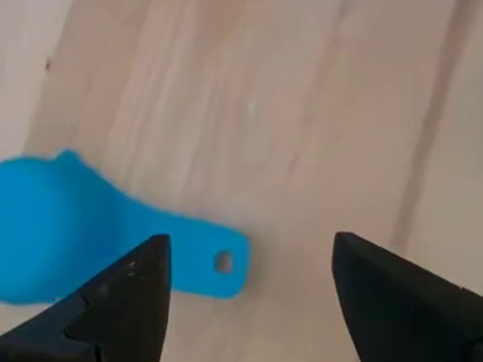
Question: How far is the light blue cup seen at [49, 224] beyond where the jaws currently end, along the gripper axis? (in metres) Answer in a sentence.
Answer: In the gripper's forward direction, the gap from the tips to the light blue cup seen at [49, 224] measures 0.067 m.

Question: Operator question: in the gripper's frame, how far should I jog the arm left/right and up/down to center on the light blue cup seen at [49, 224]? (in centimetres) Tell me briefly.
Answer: Go 7.7 cm left and 2.4 cm down.

